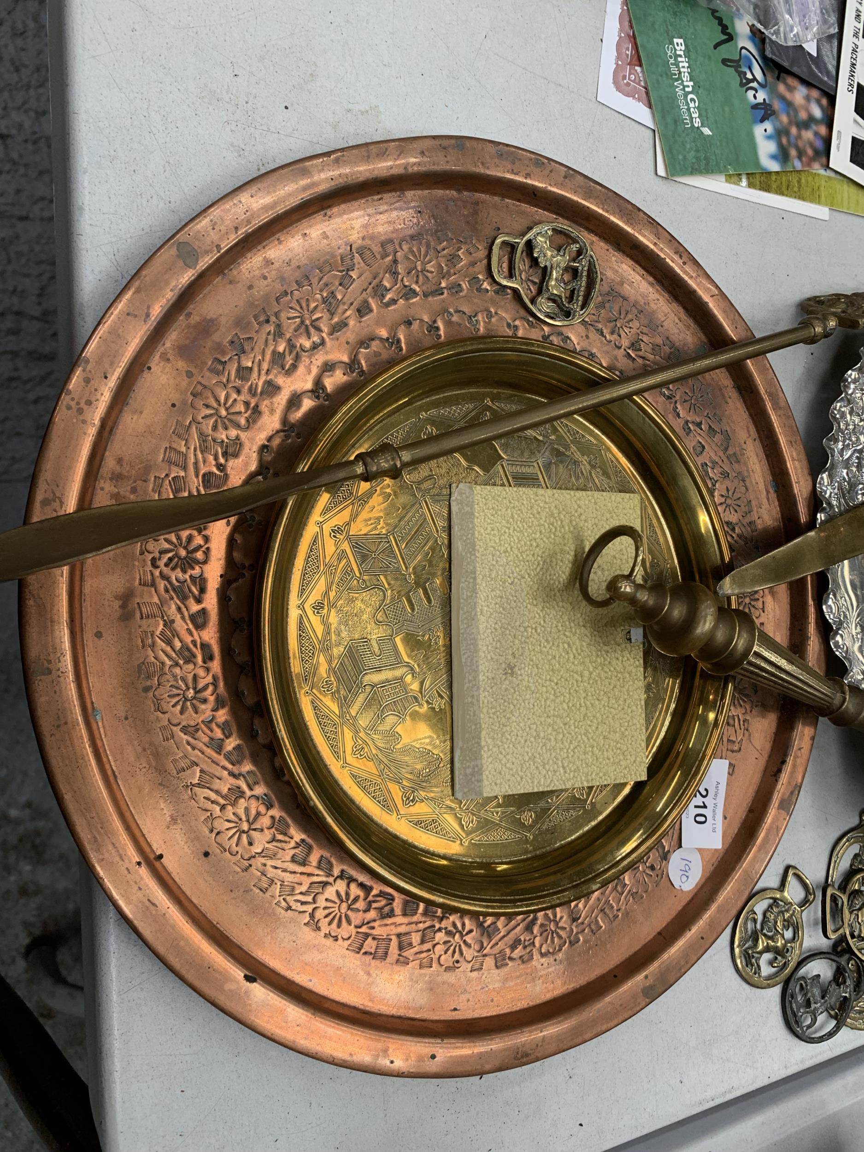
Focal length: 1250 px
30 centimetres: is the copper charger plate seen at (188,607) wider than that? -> yes
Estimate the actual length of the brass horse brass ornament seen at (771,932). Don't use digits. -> eight centimetres
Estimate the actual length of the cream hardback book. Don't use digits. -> seventeen centimetres
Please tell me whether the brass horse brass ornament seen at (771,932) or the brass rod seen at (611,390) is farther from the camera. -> the brass horse brass ornament
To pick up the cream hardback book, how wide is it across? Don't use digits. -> ten centimetres
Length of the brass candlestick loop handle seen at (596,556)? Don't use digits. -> five centimetres
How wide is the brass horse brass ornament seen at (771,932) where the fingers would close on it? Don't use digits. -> five centimetres
